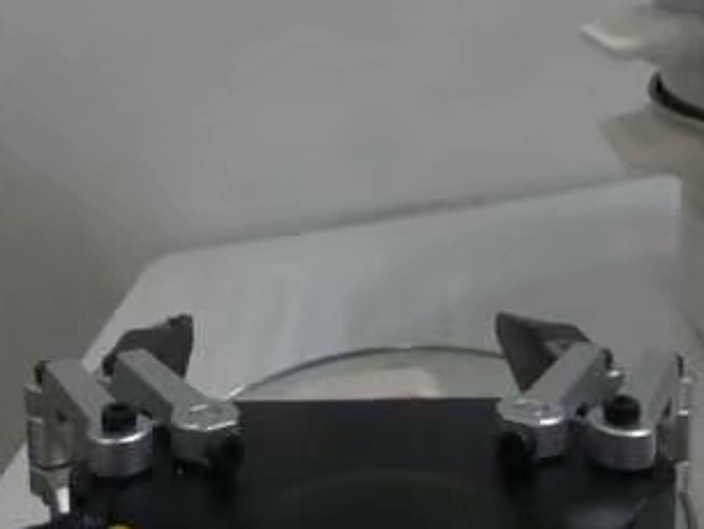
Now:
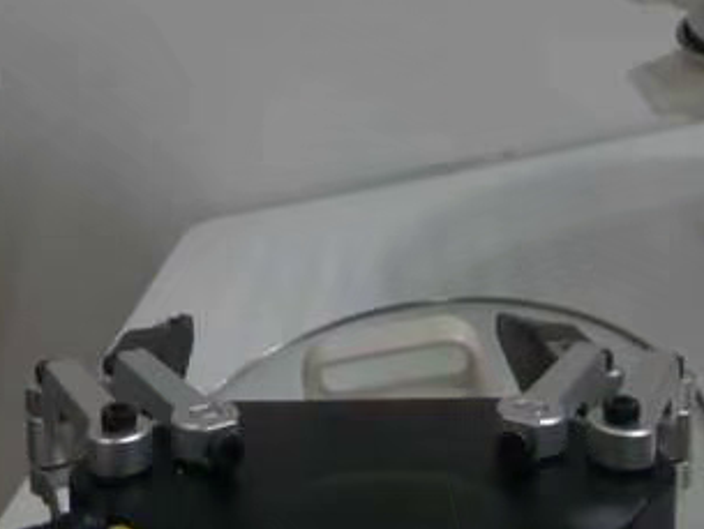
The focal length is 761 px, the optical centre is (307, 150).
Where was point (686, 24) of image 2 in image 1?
[659, 80]
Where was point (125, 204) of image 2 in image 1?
[88, 233]
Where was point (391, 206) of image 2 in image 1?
[358, 247]
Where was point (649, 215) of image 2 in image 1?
[616, 267]
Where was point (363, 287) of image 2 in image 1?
[327, 330]
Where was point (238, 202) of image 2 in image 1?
[204, 235]
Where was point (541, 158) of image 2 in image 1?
[509, 203]
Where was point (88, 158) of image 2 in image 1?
[52, 185]
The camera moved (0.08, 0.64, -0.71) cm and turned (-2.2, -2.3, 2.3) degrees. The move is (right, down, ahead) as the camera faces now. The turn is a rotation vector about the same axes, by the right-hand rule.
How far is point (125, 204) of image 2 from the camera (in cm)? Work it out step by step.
Same point in image 1: (88, 233)
Lens distortion: small
Without the rotation = (88, 233) rotated by (2.2, 2.3, -2.3) degrees = (124, 211)
Disparity in y = 211 - 204 = 7 px, too small to triangulate
Estimated depth ≈ 82.0 cm
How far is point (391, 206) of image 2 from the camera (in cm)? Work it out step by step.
Same point in image 1: (358, 247)
Lens distortion: small
Without the rotation = (358, 247) rotated by (2.2, 2.3, -2.3) degrees = (392, 215)
Disparity in y = 215 - 206 = 9 px, too small to triangulate
Estimated depth ≈ 69.7 cm
